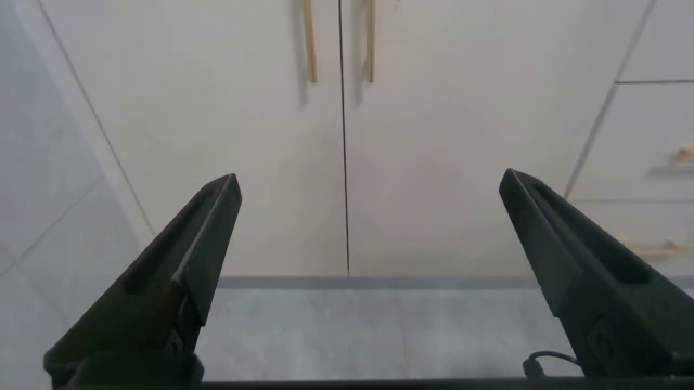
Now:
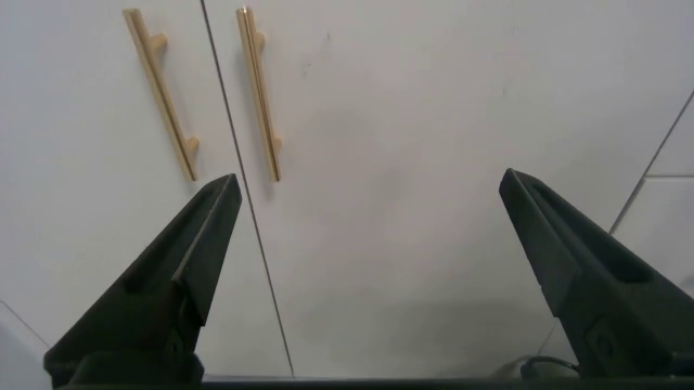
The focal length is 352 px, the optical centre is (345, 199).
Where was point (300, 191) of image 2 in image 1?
[377, 92]
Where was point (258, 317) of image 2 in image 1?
[327, 207]
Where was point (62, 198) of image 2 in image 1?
[213, 99]
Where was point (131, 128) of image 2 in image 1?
[277, 44]
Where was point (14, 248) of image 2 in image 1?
[164, 143]
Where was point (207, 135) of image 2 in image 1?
[325, 50]
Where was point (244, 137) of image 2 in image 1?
[348, 51]
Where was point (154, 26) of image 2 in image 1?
out of view
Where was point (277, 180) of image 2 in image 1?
[370, 81]
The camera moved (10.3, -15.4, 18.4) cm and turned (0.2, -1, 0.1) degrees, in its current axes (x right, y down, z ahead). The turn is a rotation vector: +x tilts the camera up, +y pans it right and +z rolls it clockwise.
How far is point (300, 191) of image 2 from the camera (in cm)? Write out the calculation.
Match in image 1: (377, 92)
Lens distortion: small
Corrected for the turn = (377, 92) rotated by (-0.2, 1, -0.1) degrees = (383, 93)
Shift in y = 93 - 191 = -98 px
Pixels from centre = 93 - 199 = -106 px
Depth = (focal length × move down - pixels from centre × move ahead) / shift = (352 × (-15.4) - (-106) × 18.4) / (-98) = (-5420.8 - (-1950.4)) / (-98) = -3470.4 / (-98) = 35.4 cm
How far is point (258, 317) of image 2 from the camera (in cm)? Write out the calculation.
Match in image 1: (327, 207)
Lens distortion: small
Corrected for the turn = (327, 207) rotated by (-0.2, 1, -0.1) degrees = (333, 208)
Shift in y = 208 - 317 = -109 px
Pixels from centre = 208 - 199 = 9 px
Depth = (focal length × move down - pixels from centre × move ahead) / shift = (352 × (-15.4) - 9 × 18.4) / (-109) = (-5420.8 - 165.6) / (-109) = -5586.4 / (-109) = 51.3 cm
